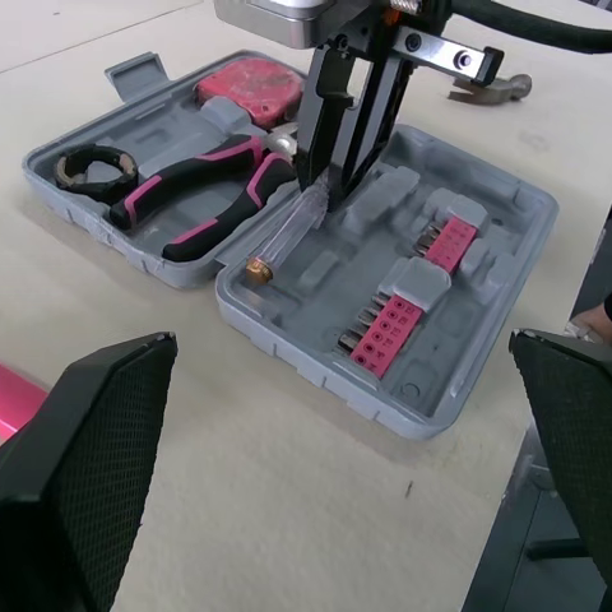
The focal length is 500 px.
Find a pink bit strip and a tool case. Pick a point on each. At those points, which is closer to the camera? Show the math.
Pink bit strip: at (376, 351), depth ~ 21.7 cm
Tool case: at (356, 258), depth ~ 26.2 cm
Compare the depths: 21.7 < 26.2
Answer: pink bit strip
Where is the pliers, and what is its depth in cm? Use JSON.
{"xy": [244, 153], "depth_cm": 28.6}
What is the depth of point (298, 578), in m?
0.174
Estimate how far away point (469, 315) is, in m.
0.248
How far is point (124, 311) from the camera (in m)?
0.232
